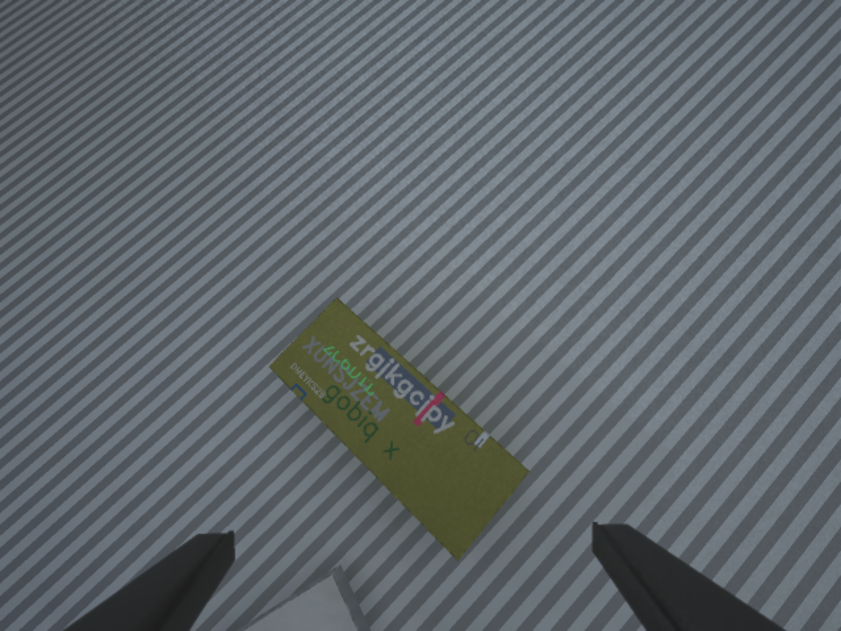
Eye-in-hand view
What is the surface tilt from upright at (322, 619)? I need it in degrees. roughly 90°
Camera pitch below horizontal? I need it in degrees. roughly 73°
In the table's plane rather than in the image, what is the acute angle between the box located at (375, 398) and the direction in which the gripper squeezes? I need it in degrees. roughly 43°
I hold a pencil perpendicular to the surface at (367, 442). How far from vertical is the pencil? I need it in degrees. roughly 0°
